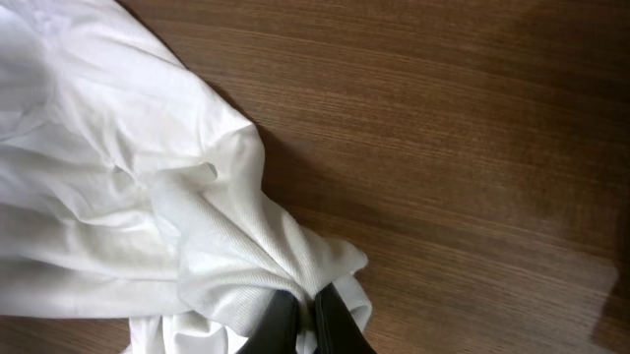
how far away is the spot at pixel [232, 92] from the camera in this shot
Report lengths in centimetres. 26.3cm.
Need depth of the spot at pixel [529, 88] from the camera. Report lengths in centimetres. 22.6cm.
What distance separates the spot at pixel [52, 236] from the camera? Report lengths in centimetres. 25.2cm.
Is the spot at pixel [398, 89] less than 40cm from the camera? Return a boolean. True
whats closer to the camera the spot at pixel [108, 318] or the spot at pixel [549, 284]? The spot at pixel [549, 284].
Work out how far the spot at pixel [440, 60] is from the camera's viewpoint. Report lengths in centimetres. 23.9cm.
